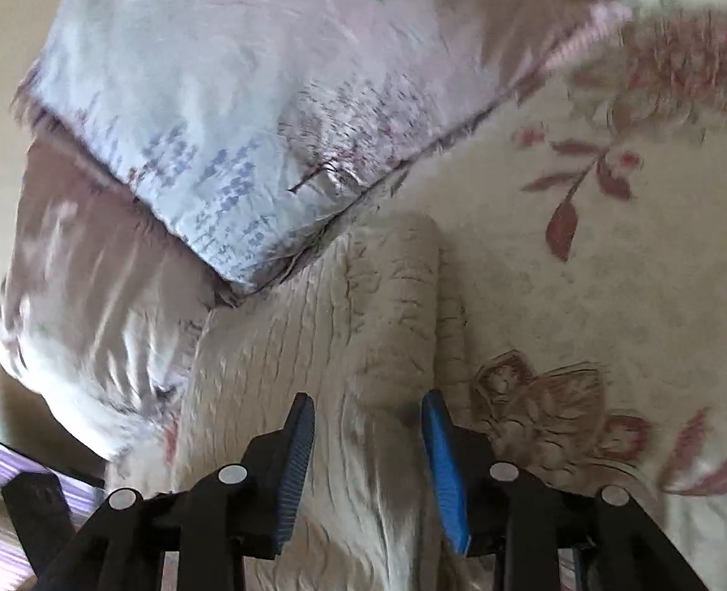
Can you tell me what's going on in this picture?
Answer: A black two-fingered gripper is held over a cream ribbed cloth lying on a floral-patterned surface, with flowery pillows beside it.
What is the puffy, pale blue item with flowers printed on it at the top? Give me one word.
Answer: Pillow
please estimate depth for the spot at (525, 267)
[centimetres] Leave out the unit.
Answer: 18.2
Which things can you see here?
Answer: Two floral pillows, a cream ribbed cloth, a flower-patterned fabric surface and a black gripper.
